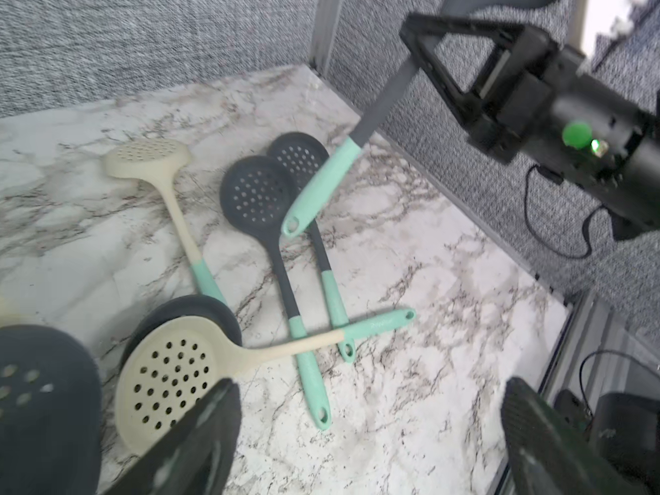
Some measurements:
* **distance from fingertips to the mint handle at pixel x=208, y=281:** 32.4 centimeters
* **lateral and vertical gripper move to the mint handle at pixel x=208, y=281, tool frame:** left 17.2 centimeters, then down 15.0 centimeters
